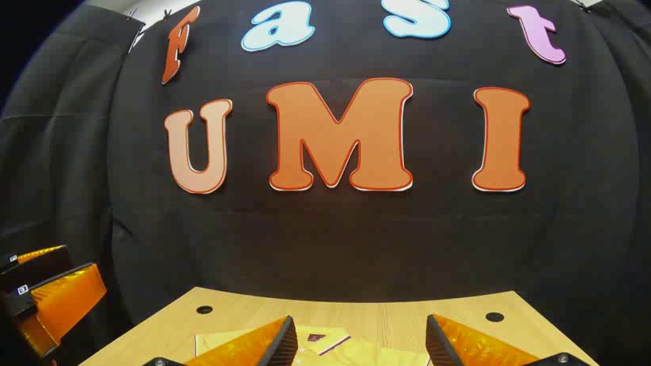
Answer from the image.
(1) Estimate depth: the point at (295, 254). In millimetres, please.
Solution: Roughly 651 millimetres
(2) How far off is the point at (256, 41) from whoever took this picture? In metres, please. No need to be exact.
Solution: Roughly 0.63 metres
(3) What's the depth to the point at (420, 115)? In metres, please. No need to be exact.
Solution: Roughly 0.54 metres
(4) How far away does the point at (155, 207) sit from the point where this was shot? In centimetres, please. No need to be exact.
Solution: Roughly 70 centimetres
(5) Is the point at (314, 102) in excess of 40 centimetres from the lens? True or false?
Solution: True
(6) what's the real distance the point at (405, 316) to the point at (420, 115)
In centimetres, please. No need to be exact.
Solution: Roughly 56 centimetres
